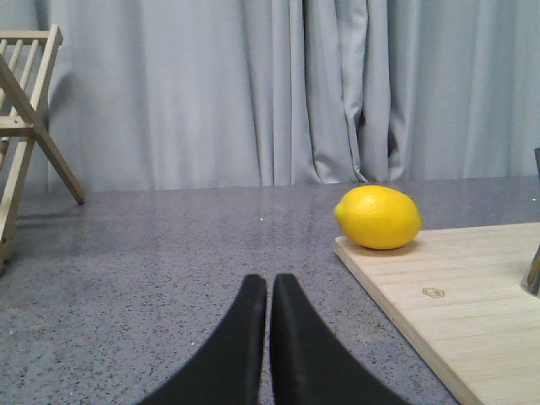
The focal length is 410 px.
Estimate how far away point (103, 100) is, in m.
0.718
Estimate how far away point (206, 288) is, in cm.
39.1
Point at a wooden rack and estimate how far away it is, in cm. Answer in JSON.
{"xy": [25, 119], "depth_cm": 48.8}
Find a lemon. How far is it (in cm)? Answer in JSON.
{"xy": [377, 216], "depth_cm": 39.7}
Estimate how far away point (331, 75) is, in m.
0.737
